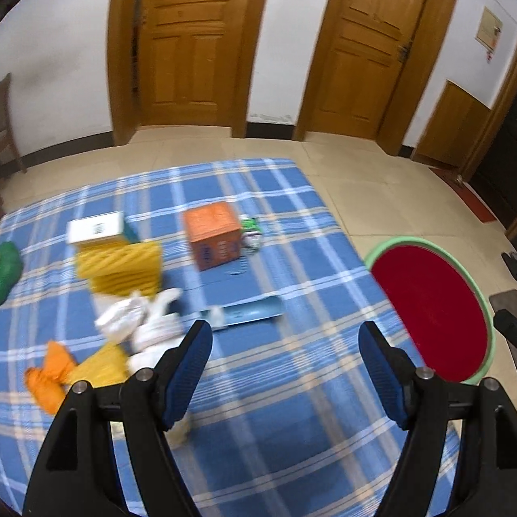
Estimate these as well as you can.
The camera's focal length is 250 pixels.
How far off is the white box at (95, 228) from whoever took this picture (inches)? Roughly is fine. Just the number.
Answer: 6
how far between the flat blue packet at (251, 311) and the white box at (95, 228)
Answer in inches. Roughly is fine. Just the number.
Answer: 6
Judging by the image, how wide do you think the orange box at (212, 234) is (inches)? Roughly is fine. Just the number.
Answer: 2
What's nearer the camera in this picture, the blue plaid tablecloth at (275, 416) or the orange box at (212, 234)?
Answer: blue plaid tablecloth
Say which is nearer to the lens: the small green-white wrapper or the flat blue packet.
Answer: flat blue packet
